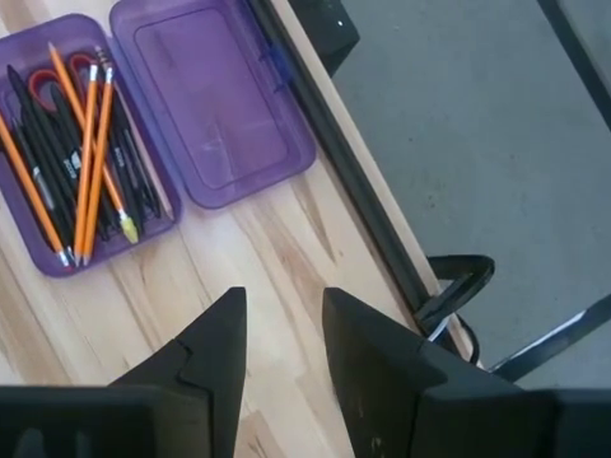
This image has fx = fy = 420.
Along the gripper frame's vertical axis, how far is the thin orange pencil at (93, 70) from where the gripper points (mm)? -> up 62
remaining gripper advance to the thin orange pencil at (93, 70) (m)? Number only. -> 0.312
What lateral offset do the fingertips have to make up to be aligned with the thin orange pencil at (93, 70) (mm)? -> left 154
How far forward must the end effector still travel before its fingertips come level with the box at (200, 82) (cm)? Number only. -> 35.2
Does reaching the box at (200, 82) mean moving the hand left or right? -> left
